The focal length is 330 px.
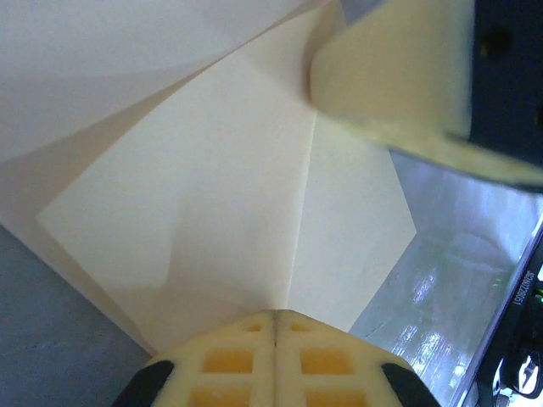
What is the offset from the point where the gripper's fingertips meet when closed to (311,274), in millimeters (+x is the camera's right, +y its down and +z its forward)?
(12, -7, 10)

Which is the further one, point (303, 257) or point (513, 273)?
point (513, 273)

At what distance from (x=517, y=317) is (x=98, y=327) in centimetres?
32.5

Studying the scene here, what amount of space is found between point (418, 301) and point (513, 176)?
98mm

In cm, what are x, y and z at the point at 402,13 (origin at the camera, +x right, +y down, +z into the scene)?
(2.8, -4.0, 7.0)

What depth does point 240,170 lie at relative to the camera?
82 millimetres

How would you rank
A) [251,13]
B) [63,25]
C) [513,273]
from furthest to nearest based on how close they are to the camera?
[513,273], [251,13], [63,25]

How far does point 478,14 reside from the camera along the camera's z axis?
0.208 feet

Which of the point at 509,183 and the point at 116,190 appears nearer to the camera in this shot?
the point at 116,190

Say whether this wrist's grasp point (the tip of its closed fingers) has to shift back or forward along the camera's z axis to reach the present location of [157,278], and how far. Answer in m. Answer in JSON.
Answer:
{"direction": "back", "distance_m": 0.024}

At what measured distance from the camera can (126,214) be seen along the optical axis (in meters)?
0.066

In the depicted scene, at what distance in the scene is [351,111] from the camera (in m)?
0.082

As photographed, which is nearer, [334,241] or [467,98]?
[467,98]

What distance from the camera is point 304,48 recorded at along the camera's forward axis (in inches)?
3.58

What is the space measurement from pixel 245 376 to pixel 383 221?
8.8 cm

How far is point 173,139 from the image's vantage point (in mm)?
70

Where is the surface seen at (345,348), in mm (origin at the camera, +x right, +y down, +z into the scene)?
(16, 31, 70)

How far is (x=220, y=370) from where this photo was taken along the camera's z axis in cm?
7.3

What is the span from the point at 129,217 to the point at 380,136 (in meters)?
0.068

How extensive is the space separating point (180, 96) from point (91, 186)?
0.084 ft

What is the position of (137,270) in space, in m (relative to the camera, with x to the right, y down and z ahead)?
(-0.028, 0.014, 0.069)

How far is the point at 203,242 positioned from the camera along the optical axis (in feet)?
0.256

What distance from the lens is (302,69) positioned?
0.091 m

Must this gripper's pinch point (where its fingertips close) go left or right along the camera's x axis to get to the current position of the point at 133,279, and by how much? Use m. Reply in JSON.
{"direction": "left", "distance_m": 0.030}

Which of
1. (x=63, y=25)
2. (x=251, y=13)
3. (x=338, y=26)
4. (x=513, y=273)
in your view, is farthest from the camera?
(x=513, y=273)

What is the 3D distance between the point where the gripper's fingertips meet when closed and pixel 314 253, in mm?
21
